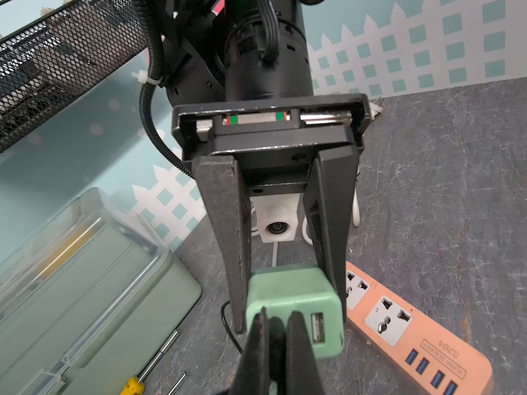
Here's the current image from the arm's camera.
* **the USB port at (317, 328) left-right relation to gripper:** Right.
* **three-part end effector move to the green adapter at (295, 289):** Right: 0.007 m, up: 0.003 m and forward: 0.017 m.
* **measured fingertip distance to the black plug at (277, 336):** 0.006 m.
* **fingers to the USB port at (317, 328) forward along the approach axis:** 0.007 m.
